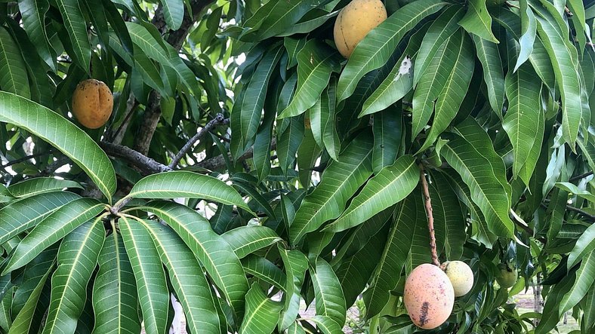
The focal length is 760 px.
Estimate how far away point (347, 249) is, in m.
1.232
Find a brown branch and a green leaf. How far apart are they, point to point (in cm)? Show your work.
Brown branch: pixel (429, 216), depth ≈ 114.0 cm
Green leaf: pixel (563, 73), depth ≈ 104.6 cm
Difference in the image plane ≈ 26.2 cm
Depth difference = 114.0 − 104.6 = 9.4 cm
Distance = √(difference in the image plane² + depth difference²) = √(26.2² + 9.4²) = 27.8 cm
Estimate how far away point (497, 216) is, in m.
1.077
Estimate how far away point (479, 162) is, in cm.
110.3
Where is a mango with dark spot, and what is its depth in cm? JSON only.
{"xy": [428, 296], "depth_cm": 111.7}
